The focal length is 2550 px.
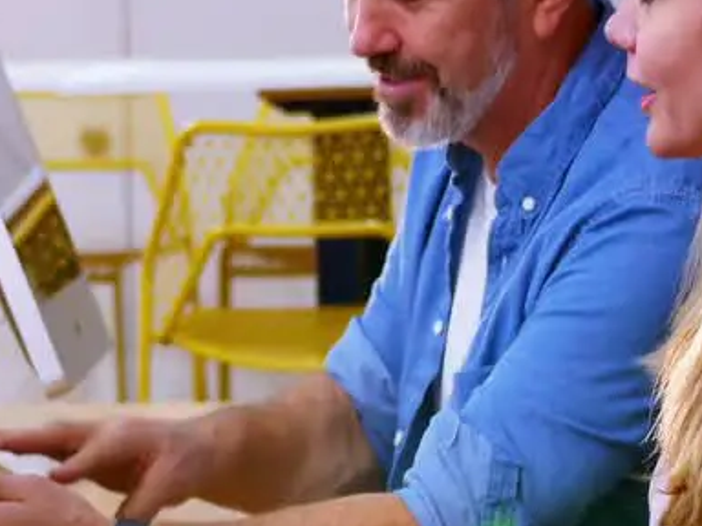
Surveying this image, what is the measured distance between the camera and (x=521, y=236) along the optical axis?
2256 millimetres

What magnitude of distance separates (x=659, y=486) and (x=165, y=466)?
870 mm

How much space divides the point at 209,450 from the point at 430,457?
0.47 meters

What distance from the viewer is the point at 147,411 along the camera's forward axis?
9.55 ft

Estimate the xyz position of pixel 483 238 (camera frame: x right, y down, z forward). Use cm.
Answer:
(12, -2, 241)

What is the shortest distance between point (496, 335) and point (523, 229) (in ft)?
0.34

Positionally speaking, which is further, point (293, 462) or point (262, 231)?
point (262, 231)

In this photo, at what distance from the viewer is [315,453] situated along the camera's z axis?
2.56m

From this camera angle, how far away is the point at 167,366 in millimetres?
5860

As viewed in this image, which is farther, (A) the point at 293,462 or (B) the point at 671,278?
(A) the point at 293,462

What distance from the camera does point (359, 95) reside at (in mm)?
5438

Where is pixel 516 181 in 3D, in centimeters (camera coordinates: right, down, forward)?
(14, -7, 226)

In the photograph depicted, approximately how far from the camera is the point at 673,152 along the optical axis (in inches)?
68.5

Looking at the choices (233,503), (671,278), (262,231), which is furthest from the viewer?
(262,231)

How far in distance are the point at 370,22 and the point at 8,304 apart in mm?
417

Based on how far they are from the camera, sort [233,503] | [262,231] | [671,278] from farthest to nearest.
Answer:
[262,231] > [233,503] > [671,278]

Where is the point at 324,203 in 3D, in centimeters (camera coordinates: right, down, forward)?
(-5, -11, 471)

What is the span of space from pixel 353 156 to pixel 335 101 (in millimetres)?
849

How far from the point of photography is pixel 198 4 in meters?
7.22

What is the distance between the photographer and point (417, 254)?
2546mm

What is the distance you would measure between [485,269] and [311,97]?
3.21 meters

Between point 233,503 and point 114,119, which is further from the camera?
point 114,119

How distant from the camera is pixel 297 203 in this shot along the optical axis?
5069mm
